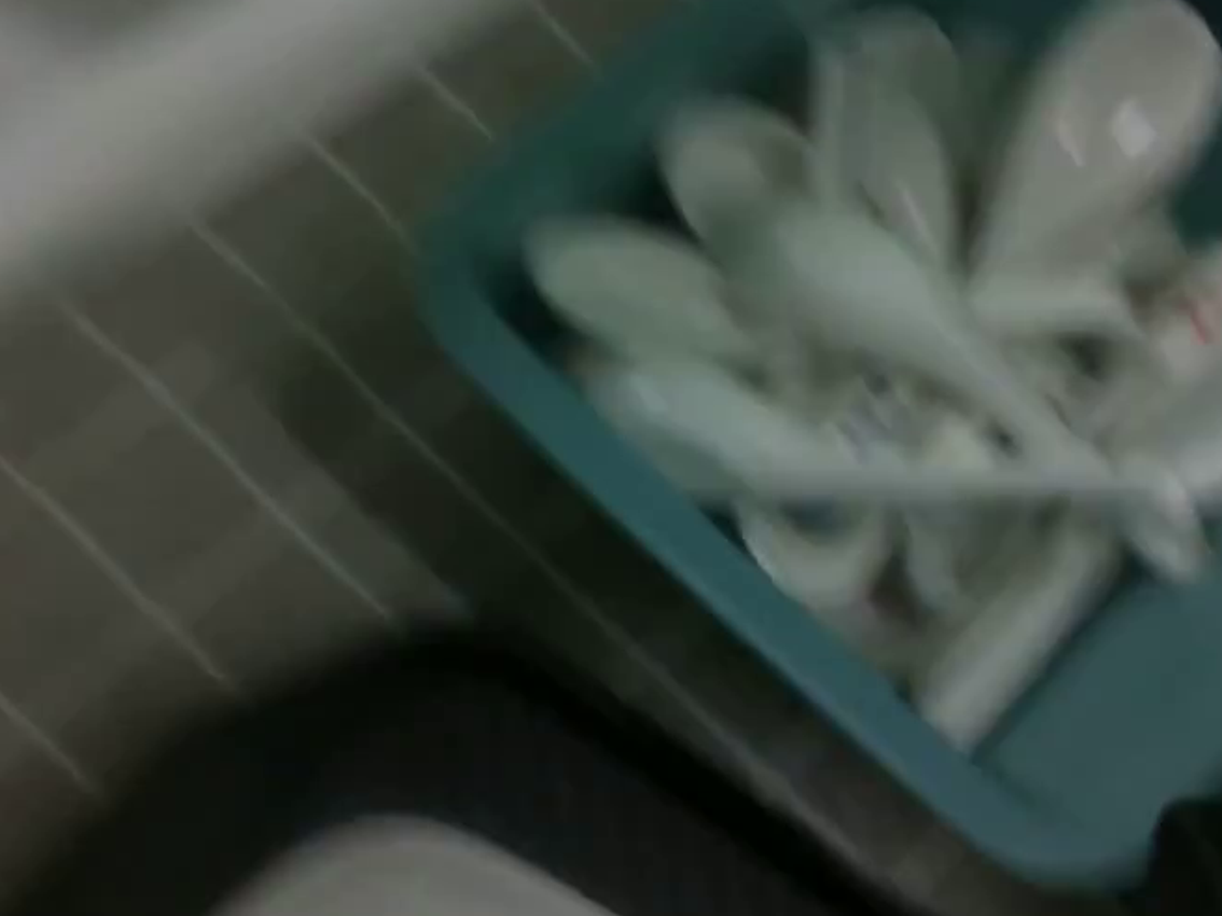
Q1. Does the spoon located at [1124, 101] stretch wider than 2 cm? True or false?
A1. true

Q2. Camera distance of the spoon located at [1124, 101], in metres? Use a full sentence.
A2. The z-distance from the camera to the spoon located at [1124, 101] is 0.437 m.

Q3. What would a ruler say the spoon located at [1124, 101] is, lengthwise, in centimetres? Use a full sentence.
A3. The maximum extent of the spoon located at [1124, 101] is roughly 8.2 cm.

